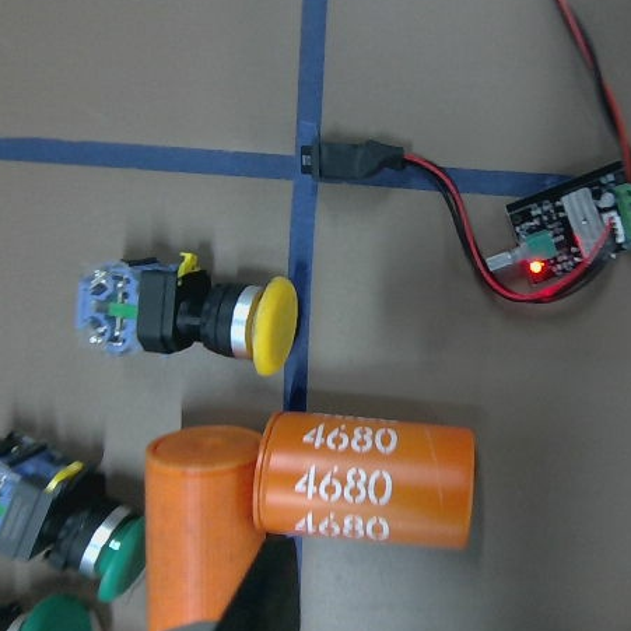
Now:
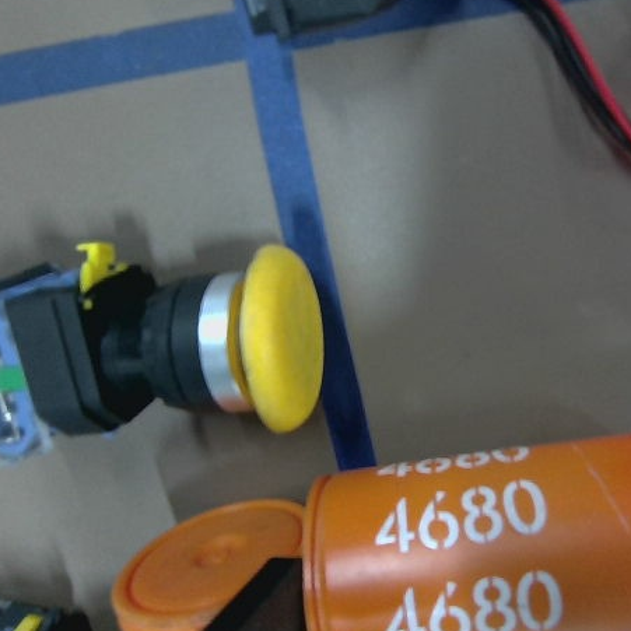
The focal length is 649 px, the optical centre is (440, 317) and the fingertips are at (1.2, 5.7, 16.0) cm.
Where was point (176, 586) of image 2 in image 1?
[182, 453]
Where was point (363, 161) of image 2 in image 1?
[341, 246]
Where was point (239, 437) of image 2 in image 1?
[234, 378]
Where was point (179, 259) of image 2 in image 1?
[228, 272]
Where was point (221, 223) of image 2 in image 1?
[256, 259]
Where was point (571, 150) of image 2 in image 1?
[452, 267]
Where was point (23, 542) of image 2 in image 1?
[86, 416]
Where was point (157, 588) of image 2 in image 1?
[171, 451]
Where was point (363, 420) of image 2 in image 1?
[307, 386]
